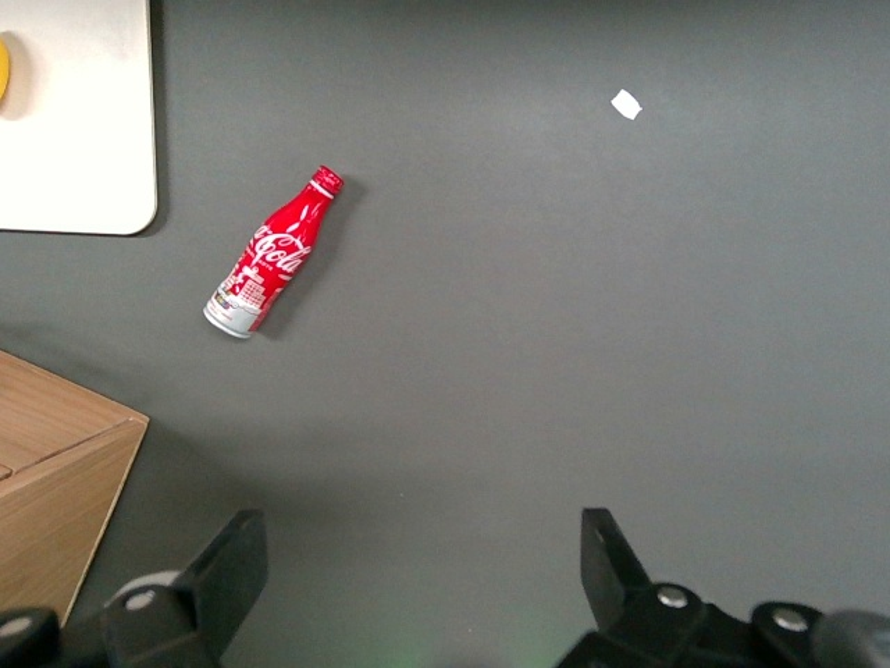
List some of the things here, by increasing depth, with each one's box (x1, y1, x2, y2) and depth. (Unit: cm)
wooden box: [0, 352, 149, 621], 45.1 cm
red coca-cola bottle: [203, 166, 343, 338], 51.2 cm
white board: [0, 0, 157, 235], 53.7 cm
white paper piece: [612, 89, 642, 120], 54.4 cm

